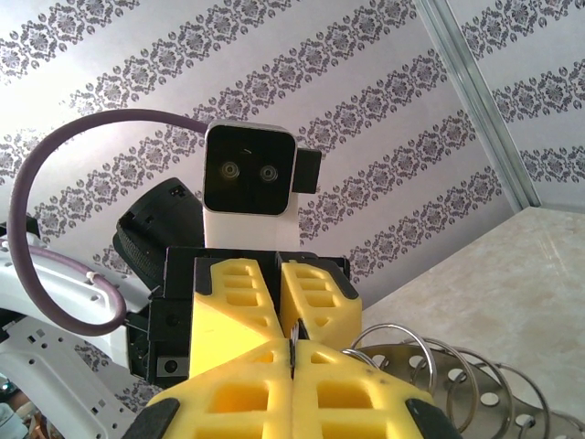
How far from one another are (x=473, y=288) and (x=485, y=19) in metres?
0.458

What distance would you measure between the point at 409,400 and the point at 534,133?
751mm

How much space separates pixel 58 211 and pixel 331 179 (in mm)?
534

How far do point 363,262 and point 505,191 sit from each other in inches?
13.54

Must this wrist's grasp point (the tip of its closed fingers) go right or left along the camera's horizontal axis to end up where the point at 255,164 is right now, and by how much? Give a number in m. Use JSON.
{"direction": "left", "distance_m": 0.018}

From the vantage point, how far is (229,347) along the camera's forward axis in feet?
0.349

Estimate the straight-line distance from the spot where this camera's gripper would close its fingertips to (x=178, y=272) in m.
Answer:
0.092

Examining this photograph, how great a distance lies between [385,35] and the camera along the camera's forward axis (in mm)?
694

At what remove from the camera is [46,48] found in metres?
0.639

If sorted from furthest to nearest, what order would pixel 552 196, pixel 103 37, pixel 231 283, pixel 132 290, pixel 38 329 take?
pixel 552 196
pixel 103 37
pixel 38 329
pixel 132 290
pixel 231 283

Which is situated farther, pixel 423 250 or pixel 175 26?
pixel 423 250

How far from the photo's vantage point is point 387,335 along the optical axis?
1.977 feet

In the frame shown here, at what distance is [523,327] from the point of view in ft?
1.492

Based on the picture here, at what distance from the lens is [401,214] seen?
29.67 inches

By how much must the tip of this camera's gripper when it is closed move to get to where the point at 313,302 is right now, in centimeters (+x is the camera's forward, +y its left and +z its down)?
(3.5, -0.7, -0.7)

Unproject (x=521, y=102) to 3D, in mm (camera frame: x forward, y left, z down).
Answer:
(640, -411, -217)

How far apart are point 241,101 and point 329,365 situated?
675 mm

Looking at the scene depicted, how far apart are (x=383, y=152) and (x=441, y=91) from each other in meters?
0.167

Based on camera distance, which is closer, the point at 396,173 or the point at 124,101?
the point at 124,101

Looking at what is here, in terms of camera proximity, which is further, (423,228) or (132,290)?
(423,228)

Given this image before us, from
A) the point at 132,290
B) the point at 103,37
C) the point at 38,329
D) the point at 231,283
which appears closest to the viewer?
the point at 231,283

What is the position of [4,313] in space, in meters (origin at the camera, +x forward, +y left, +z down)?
(0.369, 0.299, 0.093)

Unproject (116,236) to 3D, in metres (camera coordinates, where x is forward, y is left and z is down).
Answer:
(0.255, 0.126, 0.009)

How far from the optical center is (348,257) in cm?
75.6

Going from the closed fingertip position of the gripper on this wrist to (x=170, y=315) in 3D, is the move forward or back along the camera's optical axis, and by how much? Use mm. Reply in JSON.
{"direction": "forward", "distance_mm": 74}

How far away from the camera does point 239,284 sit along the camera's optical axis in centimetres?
13.3

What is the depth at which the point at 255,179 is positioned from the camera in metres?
0.175
